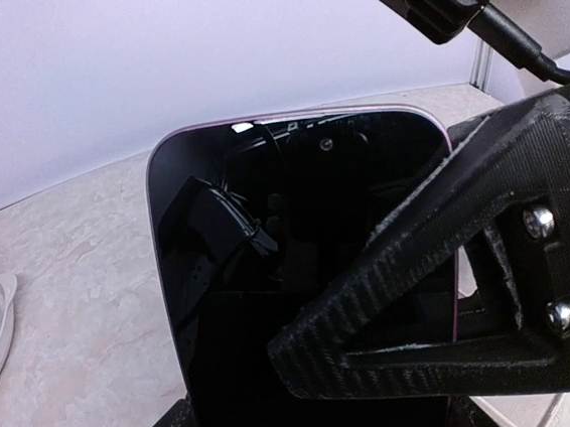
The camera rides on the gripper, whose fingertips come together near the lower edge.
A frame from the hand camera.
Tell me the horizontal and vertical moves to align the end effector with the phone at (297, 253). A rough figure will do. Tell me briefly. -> About 0.01 meters left and 0.05 meters up.
